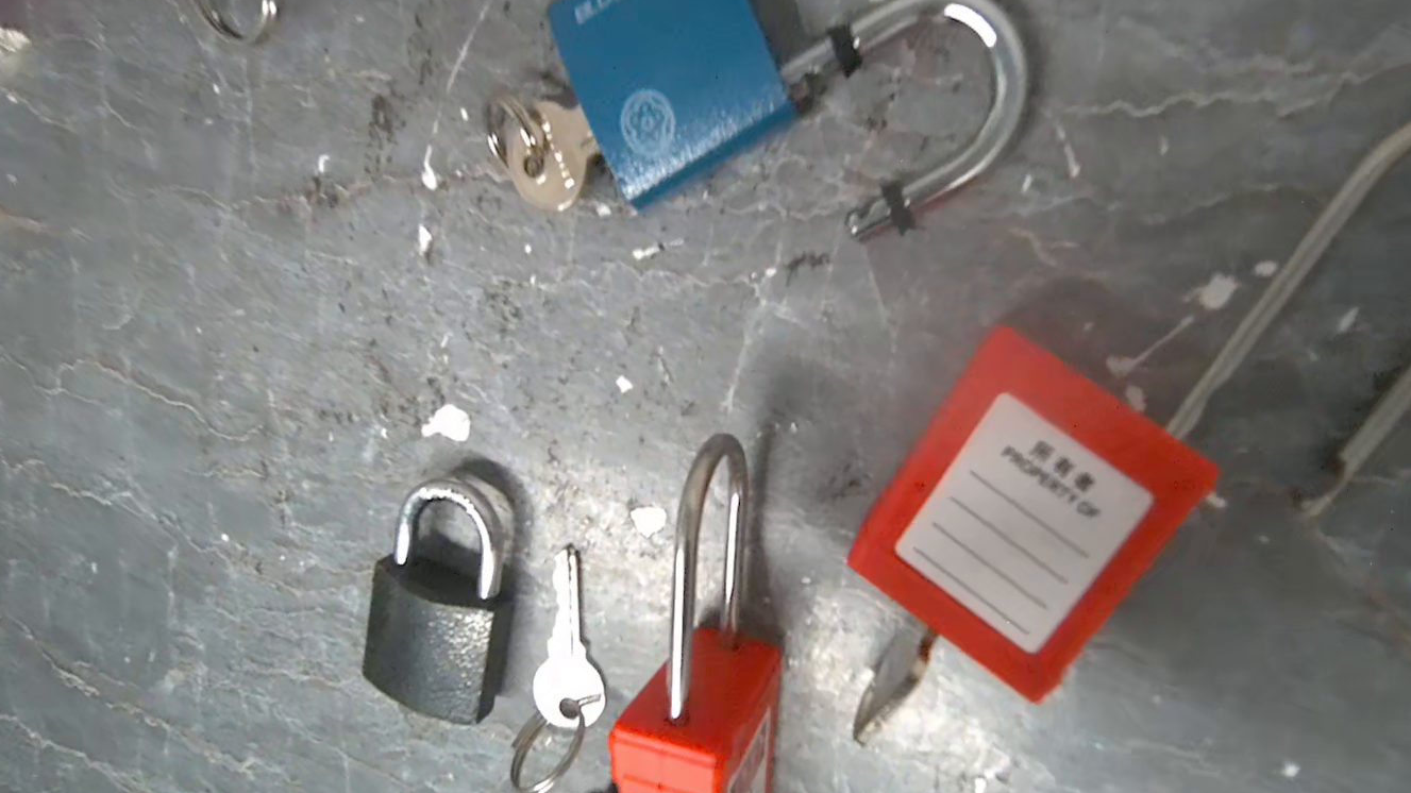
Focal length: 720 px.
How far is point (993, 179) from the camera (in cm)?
12.5
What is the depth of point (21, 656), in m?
0.218
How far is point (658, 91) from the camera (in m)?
0.124
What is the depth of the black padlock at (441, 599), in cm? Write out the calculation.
Real span ≈ 3.2 cm
Edges: (372, 591), (513, 608)
Apparent span = √((513 - 372)² + (608 - 591)²) = 142 px
Depth = focal length × real span / apparent span = 720 × 3.2 / 142 = 16.2 cm
